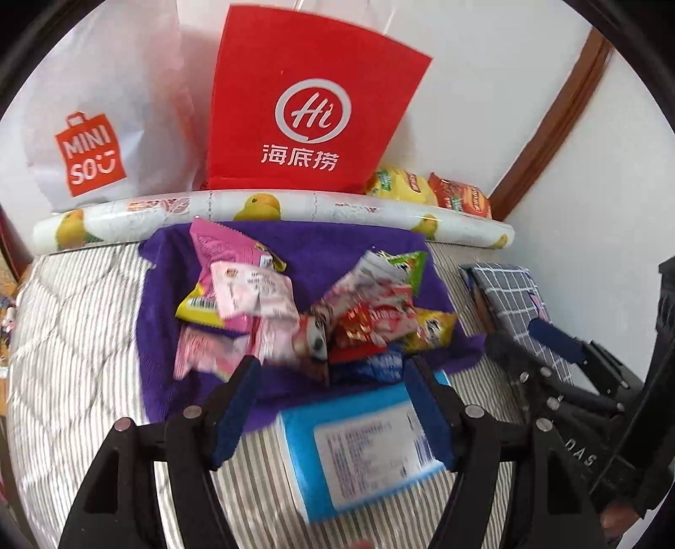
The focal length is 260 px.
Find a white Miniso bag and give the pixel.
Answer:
(97,139)

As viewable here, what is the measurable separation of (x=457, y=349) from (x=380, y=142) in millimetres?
275

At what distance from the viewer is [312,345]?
0.207 m

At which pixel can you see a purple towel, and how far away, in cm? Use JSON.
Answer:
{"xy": [321, 249], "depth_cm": 32.0}

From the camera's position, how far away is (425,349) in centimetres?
27.2

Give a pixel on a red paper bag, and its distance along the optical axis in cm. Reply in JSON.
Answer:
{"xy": [312, 106], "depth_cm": 22.7}

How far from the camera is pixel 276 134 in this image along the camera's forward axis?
0.251 m

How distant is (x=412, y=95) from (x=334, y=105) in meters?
0.097

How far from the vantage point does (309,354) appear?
0.208 metres

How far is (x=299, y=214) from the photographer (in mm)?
292

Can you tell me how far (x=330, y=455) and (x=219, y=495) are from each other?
0.364ft

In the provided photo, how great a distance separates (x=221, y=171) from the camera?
274 millimetres

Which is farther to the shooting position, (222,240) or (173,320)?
(222,240)

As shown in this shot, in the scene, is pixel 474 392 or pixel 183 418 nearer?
pixel 183 418

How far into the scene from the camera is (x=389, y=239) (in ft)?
1.150

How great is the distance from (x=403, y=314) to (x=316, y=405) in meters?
0.146

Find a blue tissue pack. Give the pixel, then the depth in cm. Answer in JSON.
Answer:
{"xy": [359, 448], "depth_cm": 16.2}

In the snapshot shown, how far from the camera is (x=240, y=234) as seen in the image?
234 mm

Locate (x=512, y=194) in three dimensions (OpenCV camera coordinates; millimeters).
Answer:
(488, -270, 543)

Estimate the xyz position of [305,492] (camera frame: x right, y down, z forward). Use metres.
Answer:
(-0.019, 0.132, 0.135)

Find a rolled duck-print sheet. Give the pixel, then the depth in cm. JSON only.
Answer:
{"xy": [274, 207], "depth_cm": 27.5}

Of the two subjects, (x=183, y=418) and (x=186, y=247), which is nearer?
(x=183, y=418)
